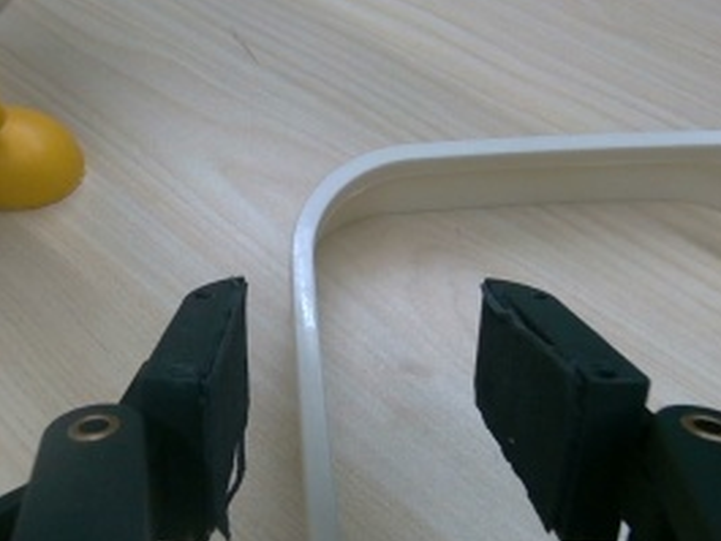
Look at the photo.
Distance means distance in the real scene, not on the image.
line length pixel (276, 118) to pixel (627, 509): 18.3 centimeters.
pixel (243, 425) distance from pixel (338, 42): 19.7 centimeters.
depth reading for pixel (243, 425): 9.3 centimeters.
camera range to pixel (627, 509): 7.5 centimeters.
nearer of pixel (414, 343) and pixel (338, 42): Pixel (414, 343).
